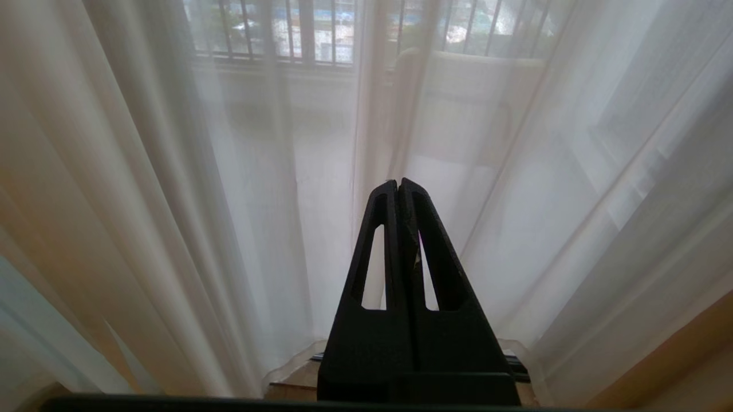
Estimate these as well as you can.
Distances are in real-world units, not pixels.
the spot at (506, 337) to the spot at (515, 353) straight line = 0.3 ft
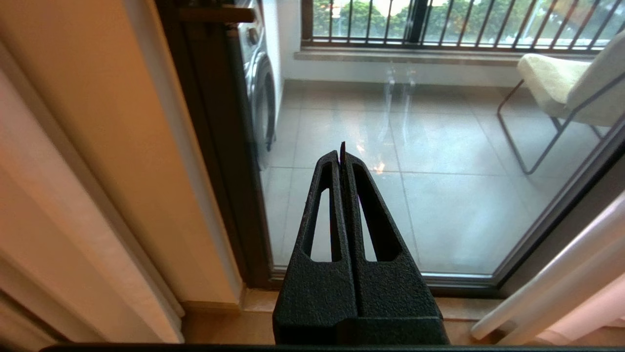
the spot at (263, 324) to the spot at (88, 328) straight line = 1.8 ft
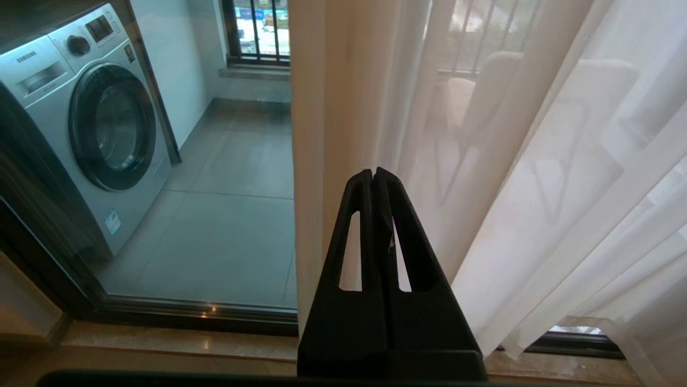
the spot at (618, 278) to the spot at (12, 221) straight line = 5.1 ft
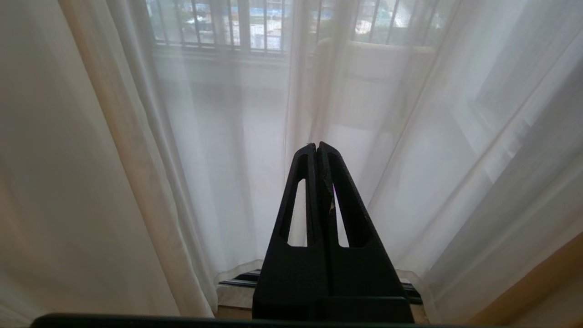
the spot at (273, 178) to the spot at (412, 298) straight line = 2.9 ft
